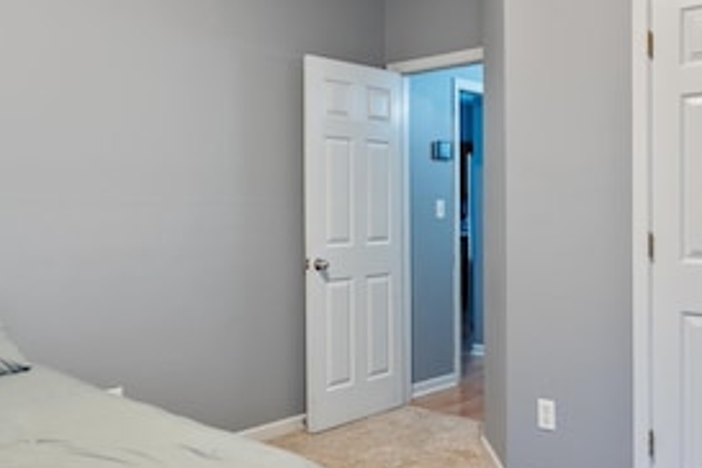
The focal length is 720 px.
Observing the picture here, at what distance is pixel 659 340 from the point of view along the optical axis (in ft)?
8.38

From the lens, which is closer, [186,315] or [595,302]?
[595,302]

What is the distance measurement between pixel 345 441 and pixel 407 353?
831 millimetres

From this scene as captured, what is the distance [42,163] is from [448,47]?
2.21 metres

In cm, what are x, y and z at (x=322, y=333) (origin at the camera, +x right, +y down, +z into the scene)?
(-14, 53, 395)

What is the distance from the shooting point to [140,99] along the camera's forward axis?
11.0ft

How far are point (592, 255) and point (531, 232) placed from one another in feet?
0.94

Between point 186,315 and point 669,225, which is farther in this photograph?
point 186,315

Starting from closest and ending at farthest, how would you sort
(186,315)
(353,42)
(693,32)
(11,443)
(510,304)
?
(11,443)
(693,32)
(510,304)
(186,315)
(353,42)

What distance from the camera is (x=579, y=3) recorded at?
107 inches

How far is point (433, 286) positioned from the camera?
490cm

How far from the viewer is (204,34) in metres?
3.57

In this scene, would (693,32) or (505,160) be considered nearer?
(693,32)

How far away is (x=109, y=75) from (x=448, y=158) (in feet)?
8.00

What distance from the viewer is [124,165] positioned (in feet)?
10.9

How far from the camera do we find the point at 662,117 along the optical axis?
2.50m

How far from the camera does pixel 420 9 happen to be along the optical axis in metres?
4.21

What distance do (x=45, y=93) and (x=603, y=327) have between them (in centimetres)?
244

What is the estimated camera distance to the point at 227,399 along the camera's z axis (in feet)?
12.2

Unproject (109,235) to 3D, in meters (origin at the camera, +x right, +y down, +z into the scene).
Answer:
(-1.05, 0.00, 3.28)

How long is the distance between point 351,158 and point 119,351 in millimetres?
1576

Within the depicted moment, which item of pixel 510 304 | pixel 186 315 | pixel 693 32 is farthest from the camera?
pixel 186 315

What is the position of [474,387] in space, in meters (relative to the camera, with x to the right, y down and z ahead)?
(0.86, 1.03, 4.90)
